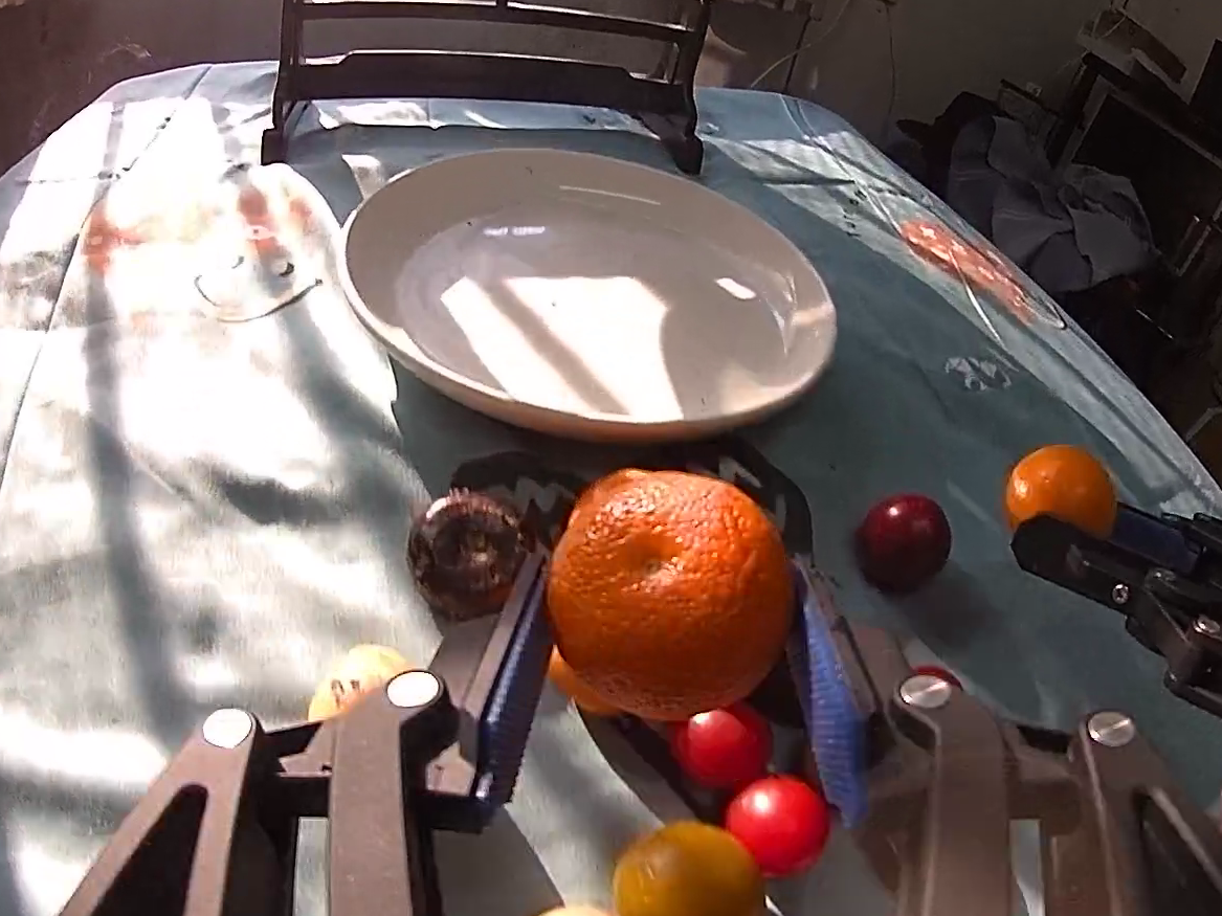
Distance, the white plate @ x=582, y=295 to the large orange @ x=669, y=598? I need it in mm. 257
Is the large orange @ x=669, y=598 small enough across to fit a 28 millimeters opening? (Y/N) N
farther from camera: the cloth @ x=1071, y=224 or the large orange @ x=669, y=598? cloth
